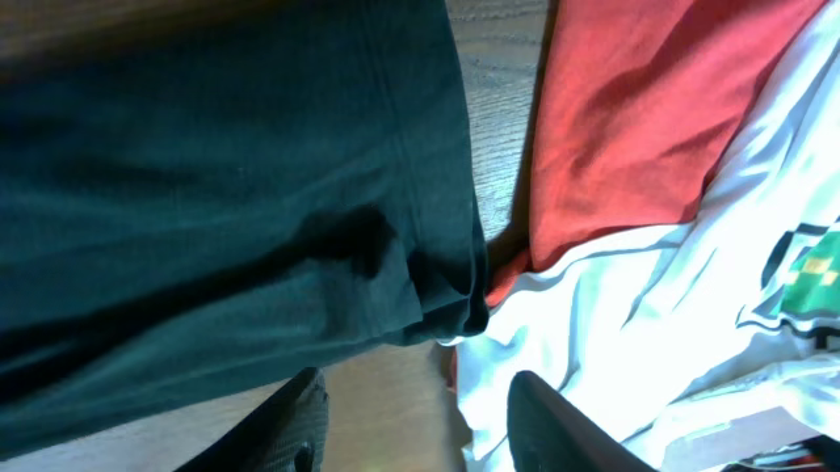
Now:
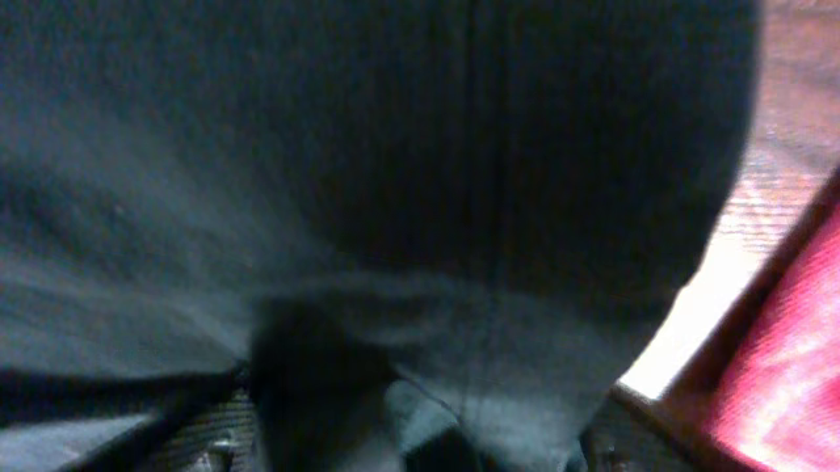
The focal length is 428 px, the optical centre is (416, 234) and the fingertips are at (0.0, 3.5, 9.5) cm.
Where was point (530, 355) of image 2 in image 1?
[431, 181]
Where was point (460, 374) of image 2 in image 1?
[406, 204]
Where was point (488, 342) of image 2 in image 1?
[413, 180]
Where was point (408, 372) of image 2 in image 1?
[385, 211]
